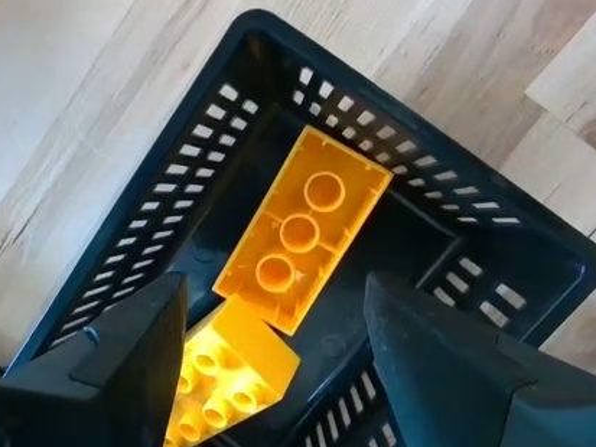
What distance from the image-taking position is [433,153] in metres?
0.12

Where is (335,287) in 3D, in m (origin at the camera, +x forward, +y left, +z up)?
(0.182, -0.014, -0.024)

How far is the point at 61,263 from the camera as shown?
0.614ft

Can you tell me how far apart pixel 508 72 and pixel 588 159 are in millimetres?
41

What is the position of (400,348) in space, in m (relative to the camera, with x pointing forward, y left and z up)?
(0.094, -0.019, -0.024)

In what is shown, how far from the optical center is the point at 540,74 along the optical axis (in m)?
0.17

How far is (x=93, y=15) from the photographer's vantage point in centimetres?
17.1

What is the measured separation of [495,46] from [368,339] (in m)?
0.12

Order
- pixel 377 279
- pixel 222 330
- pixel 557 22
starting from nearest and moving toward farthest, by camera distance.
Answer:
pixel 377 279 < pixel 222 330 < pixel 557 22

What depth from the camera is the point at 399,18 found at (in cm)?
16.8

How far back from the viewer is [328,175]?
0.15 metres

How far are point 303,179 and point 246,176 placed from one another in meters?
0.03

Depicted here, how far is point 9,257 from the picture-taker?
18.8 centimetres

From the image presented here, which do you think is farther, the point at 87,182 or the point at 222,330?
the point at 87,182

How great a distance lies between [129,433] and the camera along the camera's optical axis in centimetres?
6.6

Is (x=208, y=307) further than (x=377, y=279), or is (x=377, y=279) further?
(x=208, y=307)

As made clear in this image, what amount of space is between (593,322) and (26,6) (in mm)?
247

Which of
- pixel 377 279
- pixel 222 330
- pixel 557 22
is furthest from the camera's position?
pixel 557 22

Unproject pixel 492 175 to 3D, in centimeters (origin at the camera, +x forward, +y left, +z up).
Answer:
(12.2, -4.8, 1.2)

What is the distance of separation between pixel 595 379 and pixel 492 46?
13.3 cm

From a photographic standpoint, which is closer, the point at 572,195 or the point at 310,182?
the point at 310,182

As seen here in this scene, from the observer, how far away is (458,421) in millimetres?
77

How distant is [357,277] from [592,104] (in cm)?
10.0
